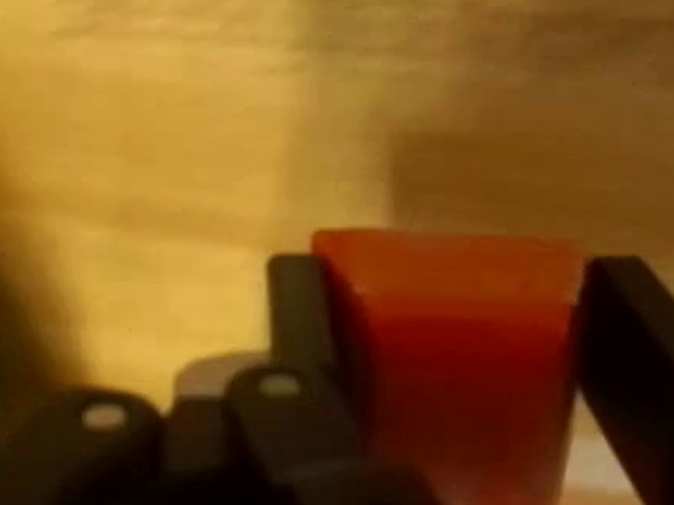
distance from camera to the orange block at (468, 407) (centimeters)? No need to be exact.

The orange block at (468, 407) sits about 15 cm away.

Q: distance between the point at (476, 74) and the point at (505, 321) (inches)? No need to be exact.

3 in

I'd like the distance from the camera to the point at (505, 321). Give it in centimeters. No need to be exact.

It's about 15 cm away.

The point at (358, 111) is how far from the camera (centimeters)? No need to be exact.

Depth: 23 cm.

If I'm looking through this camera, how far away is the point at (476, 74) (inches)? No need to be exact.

Depth: 9 in.

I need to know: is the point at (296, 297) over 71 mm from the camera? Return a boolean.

true

